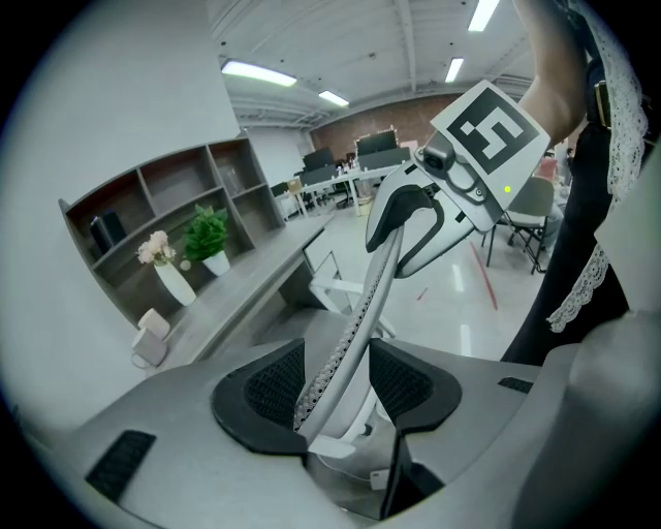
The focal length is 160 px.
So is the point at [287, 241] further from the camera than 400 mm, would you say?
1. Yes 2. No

1.

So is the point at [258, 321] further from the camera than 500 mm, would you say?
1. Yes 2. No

1.

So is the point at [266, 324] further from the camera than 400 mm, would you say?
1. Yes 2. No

1.

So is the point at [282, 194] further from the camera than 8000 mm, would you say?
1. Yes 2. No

2.

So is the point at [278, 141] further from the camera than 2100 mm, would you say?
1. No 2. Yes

2.

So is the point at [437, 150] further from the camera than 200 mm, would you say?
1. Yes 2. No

2.

